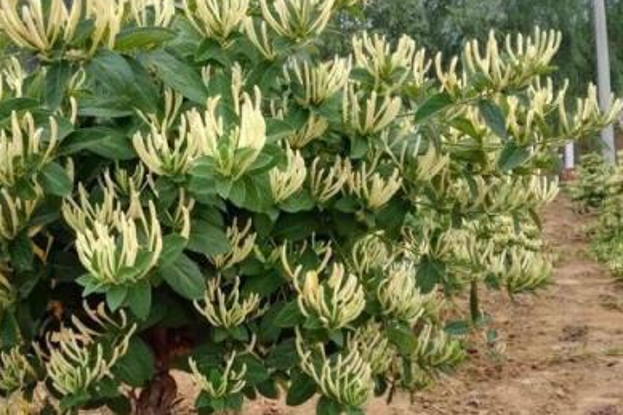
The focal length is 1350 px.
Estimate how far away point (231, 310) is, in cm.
155.7
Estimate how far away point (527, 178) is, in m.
1.710
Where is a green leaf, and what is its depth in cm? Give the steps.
Pixel: (98, 143)
Opposite edges: (63, 140), (132, 146)
Apparent size = √((132 - 63)² + (146 - 140)²) = 69 px
True size ≈ 7.5 cm
Depth = focal length × true size / apparent size = 1350 × 7.5 / 69 = 146.7 cm
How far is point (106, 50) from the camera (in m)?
1.376
